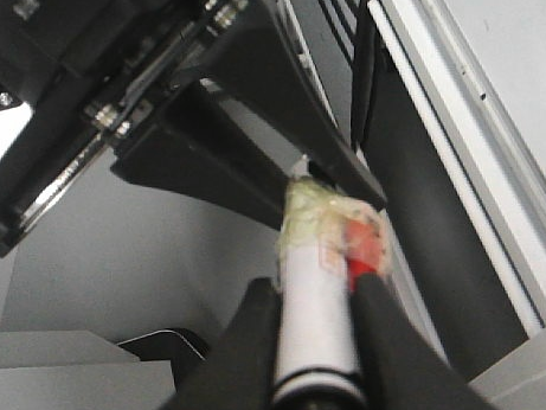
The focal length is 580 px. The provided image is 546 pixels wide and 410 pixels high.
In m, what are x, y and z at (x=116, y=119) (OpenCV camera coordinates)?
(-0.040, -0.022, 0.152)

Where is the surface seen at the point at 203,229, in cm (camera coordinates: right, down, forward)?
(-13.8, 4.7, 117.4)

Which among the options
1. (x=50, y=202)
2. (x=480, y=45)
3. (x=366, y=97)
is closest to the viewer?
(x=50, y=202)

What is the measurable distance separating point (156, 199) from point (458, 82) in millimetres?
930

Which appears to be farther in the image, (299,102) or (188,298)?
(188,298)

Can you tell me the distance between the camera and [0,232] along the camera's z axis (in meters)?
0.180

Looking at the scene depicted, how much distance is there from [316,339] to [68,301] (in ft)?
3.643

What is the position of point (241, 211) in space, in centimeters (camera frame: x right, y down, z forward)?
(-0.9, 0.2, 16.9)

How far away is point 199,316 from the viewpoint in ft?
3.560

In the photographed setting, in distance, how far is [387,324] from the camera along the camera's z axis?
0.091 m

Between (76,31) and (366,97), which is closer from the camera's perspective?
(76,31)

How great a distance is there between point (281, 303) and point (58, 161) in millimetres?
99

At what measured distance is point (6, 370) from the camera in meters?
0.589

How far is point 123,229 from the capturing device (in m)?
1.187

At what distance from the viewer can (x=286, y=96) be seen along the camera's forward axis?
15.4 centimetres

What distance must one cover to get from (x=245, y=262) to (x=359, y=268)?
1.015 meters

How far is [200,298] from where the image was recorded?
1.103m

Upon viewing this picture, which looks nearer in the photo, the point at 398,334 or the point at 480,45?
the point at 398,334

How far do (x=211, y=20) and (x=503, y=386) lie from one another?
36.6 centimetres

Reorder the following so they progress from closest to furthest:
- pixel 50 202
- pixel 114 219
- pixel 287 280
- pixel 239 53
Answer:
pixel 287 280 < pixel 239 53 < pixel 50 202 < pixel 114 219

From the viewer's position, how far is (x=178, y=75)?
0.149 meters

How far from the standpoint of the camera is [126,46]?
13.9 cm
